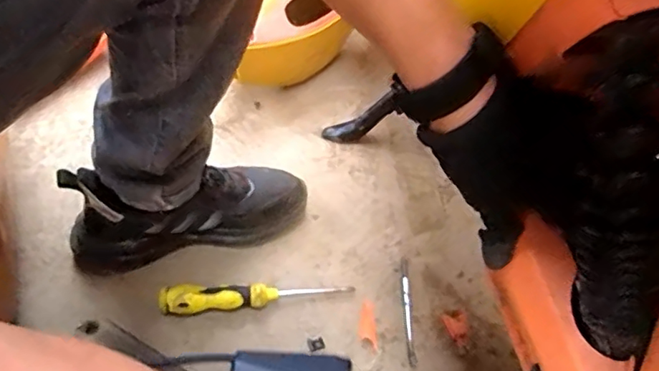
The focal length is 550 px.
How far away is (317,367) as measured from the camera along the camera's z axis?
1.058ft

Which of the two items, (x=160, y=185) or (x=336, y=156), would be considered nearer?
(x=160, y=185)

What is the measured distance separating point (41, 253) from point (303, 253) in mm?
298

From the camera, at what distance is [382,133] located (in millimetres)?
829

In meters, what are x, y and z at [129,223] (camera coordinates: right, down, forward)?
(-0.209, 0.040, 0.573)

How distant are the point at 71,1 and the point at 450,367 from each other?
18.21 inches

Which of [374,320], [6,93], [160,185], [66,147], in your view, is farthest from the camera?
[66,147]

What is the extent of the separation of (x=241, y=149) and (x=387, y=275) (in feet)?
0.927

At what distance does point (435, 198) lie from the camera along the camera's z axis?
74.1 centimetres

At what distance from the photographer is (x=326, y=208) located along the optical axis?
70.0 centimetres

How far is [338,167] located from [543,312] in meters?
0.443

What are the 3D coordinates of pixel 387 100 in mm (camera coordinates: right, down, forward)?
(82, -119, 770)

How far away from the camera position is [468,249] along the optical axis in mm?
683

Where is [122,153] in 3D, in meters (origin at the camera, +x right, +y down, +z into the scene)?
(-0.192, -0.030, 0.509)

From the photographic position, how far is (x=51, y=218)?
663 millimetres

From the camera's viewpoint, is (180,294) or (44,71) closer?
(44,71)

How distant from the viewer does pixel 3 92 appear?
368 millimetres

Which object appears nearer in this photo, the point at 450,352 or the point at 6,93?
the point at 6,93

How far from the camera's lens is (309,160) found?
2.500 ft

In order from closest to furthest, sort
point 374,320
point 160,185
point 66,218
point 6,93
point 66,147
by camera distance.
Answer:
point 6,93
point 160,185
point 374,320
point 66,218
point 66,147

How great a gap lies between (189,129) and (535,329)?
0.305m

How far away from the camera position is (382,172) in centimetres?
75.4

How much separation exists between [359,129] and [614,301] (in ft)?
1.692
